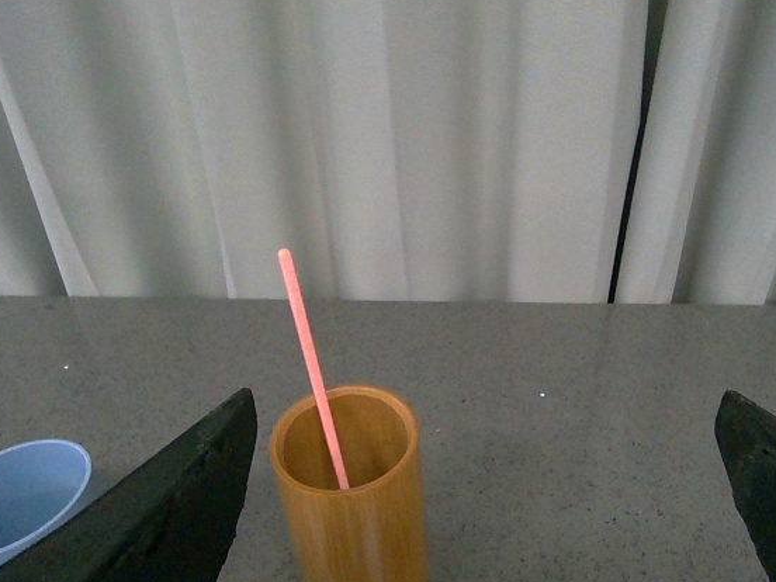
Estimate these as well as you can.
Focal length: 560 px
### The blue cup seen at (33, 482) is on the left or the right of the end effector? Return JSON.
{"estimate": "left"}

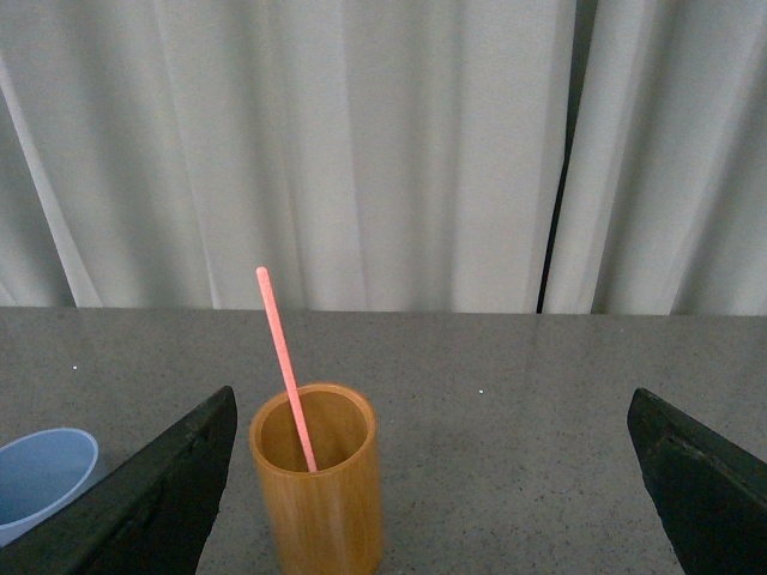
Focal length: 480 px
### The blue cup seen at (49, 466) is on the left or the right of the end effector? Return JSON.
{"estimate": "left"}

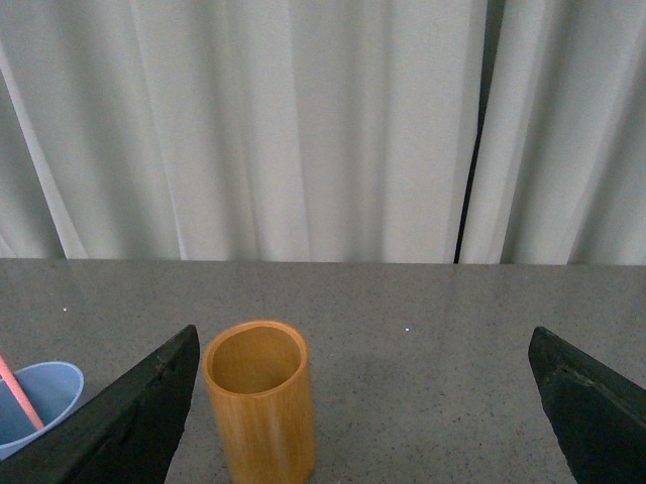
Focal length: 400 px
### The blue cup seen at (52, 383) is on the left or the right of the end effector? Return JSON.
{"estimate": "left"}

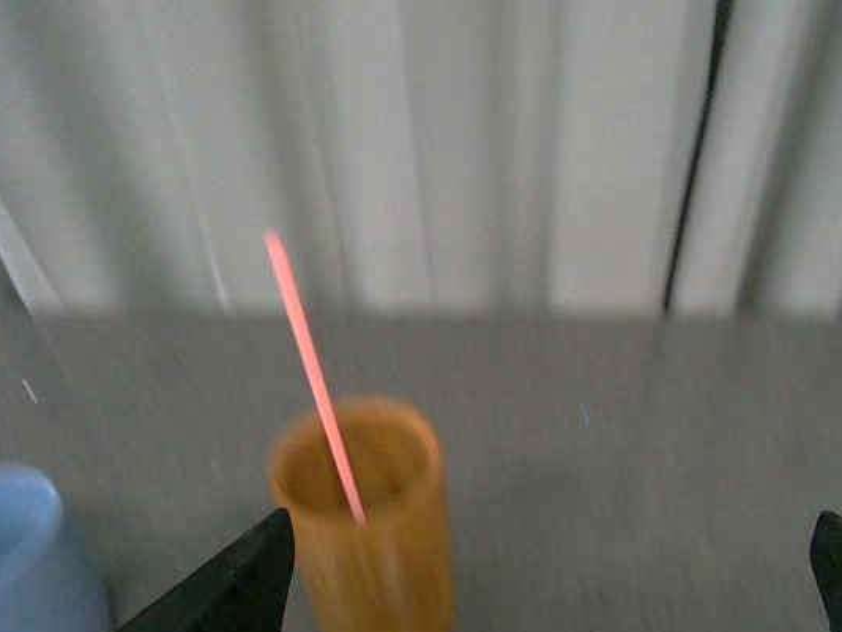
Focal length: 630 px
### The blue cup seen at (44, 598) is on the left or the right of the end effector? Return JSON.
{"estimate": "left"}

